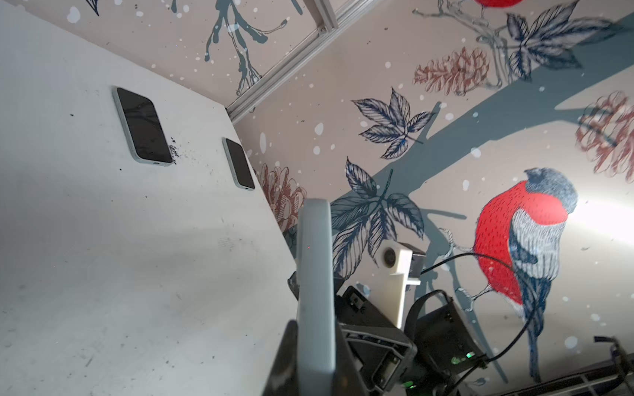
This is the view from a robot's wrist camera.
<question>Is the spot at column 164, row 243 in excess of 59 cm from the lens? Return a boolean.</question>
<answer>False</answer>
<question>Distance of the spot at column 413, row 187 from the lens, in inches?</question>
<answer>It's roughly 26.1 in from the lens.</answer>
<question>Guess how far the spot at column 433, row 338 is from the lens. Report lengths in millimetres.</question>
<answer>The spot at column 433, row 338 sits about 306 mm away.</answer>
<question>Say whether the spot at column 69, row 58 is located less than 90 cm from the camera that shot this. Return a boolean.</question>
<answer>True</answer>
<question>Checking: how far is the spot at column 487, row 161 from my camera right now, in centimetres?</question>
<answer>About 60.4 cm from the camera.</answer>
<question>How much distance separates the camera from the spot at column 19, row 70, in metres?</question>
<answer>The camera is 0.326 m from the spot at column 19, row 70.</answer>
